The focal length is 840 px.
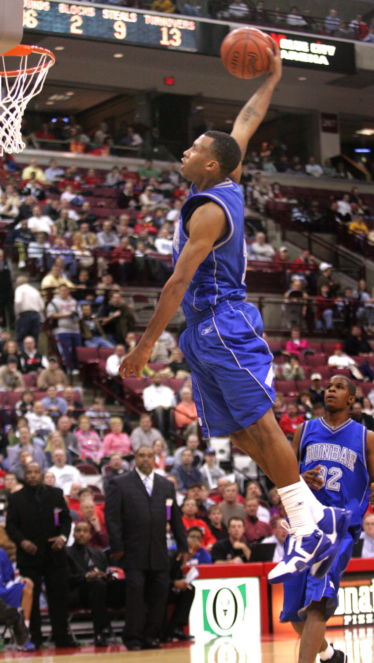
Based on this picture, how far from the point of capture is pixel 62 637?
756cm

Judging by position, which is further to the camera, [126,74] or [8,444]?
[126,74]

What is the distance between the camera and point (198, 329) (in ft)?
12.7

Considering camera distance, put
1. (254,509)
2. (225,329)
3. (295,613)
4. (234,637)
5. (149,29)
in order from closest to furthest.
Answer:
(225,329), (295,613), (234,637), (254,509), (149,29)

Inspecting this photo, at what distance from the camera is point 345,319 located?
57.1ft

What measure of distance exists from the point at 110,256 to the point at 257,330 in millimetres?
11588

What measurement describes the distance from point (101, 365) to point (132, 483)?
5.10 meters

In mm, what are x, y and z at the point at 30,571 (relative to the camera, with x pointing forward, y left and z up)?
(7680, 1427, -2186)

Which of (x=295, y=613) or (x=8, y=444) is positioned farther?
(x=8, y=444)

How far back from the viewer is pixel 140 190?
18.6 m

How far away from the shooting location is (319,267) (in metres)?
18.5

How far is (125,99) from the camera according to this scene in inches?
950

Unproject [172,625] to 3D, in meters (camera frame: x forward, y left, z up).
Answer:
(7.91, 0.13, -2.75)

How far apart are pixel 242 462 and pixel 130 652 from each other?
534 centimetres

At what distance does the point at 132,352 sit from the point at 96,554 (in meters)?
5.18

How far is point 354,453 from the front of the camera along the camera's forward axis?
473cm

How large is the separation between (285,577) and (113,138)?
19425mm

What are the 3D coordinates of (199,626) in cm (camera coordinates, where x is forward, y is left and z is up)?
(791, -11, -277)

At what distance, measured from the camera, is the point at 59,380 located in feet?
39.0

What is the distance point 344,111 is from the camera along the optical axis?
25.7 metres

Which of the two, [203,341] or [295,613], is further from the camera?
[295,613]

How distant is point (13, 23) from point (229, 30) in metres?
15.3

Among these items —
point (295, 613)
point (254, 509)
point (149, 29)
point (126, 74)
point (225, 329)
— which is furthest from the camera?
point (126, 74)
